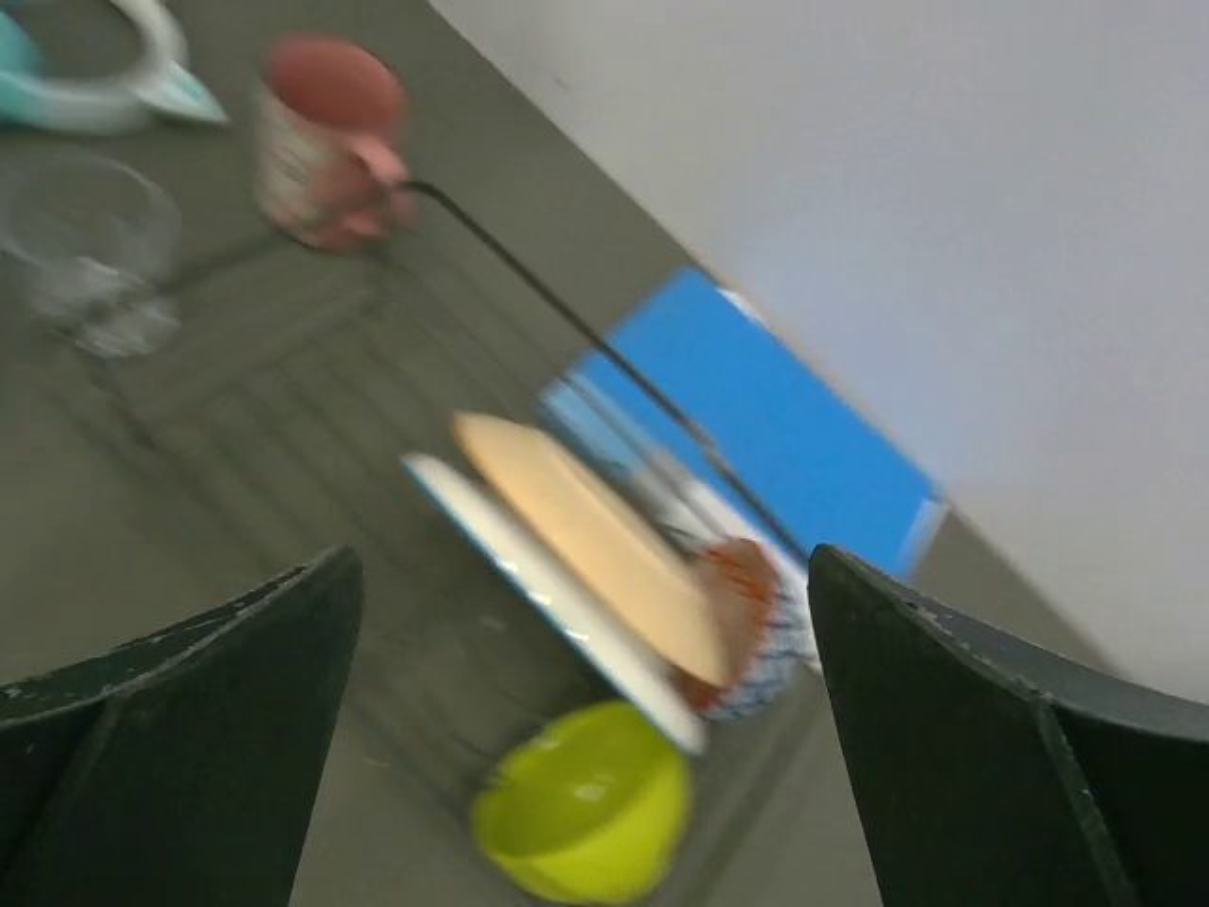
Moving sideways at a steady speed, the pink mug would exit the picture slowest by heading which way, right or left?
Right
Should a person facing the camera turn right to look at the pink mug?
Yes
